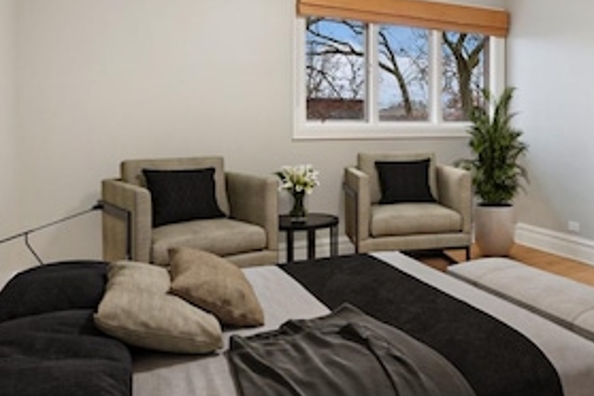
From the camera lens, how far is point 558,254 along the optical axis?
4.47 meters

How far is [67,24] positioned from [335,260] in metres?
2.66

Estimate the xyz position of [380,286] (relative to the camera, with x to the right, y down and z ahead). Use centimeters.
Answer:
(34, 34, 221)

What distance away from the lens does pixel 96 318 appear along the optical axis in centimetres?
178

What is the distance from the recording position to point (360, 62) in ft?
16.0

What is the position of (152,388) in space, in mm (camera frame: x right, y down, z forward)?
(-330, 462, 1589)

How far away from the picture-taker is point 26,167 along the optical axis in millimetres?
4136

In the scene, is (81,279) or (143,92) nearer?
(81,279)

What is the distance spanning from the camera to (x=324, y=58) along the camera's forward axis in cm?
476

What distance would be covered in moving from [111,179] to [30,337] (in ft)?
8.60

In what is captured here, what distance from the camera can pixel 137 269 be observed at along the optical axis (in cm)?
218

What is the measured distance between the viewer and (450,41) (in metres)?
5.06

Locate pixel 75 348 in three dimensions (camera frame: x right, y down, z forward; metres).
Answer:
(-0.51, 0.36, 1.61)

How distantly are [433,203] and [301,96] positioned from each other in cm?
140

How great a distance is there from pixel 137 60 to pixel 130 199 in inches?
47.3

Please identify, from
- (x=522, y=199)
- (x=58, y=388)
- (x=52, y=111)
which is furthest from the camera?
(x=522, y=199)

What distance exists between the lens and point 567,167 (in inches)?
170

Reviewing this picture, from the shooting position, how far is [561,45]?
14.1 ft

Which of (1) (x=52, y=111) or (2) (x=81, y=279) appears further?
(1) (x=52, y=111)

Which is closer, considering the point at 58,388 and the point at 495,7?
the point at 58,388

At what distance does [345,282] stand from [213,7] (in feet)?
9.17

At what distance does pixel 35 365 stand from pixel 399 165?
338 centimetres

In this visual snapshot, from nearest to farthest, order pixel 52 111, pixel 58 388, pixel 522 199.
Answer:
1. pixel 58 388
2. pixel 52 111
3. pixel 522 199
